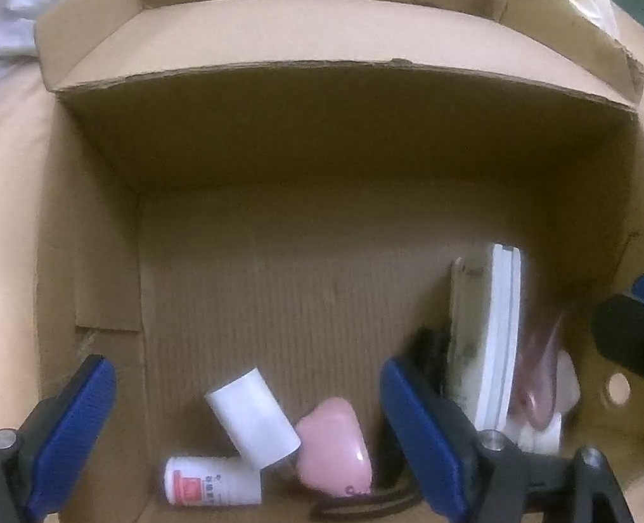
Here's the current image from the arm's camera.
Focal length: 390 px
Estimate the real-world distance between pixel (16, 138) and pixel (449, 2).
around 390mm
Pixel (35, 319) is less than 200mm from camera, true?
yes
Which is closest to the camera between pixel (449, 2) and pixel (250, 154)?
pixel (250, 154)
What distance is pixel (310, 209) from the camera at?
around 216mm
Quick one: how much further out is pixel (16, 138) than pixel (303, 118)?
around 102mm
Taking depth into account, what's the distance between pixel (303, 118) and pixel (250, 154)?
around 37mm
From this vantage point, how far off is pixel (226, 74)?
around 114mm
